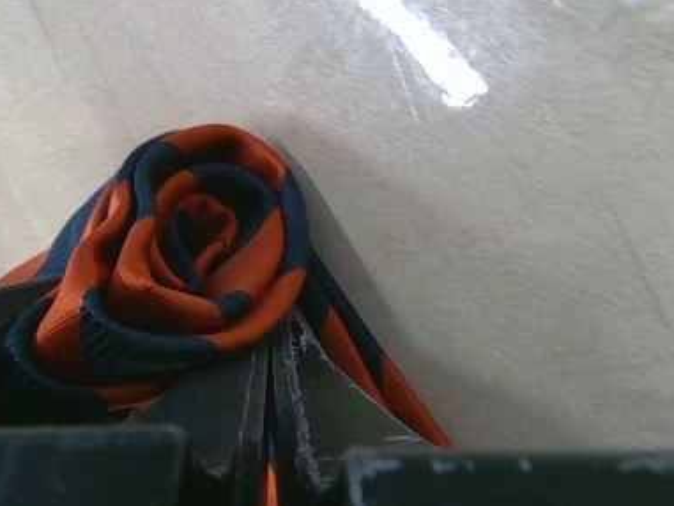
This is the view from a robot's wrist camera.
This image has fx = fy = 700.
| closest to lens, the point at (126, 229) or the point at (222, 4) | the point at (126, 229) |
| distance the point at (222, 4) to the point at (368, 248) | 6.1 cm |
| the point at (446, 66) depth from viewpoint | 12.4 cm |
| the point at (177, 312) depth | 10.4 cm |
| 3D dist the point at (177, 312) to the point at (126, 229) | 1.7 cm |
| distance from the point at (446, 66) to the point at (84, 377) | 8.0 cm |
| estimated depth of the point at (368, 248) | 14.1 cm |
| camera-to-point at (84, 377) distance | 9.8 cm |
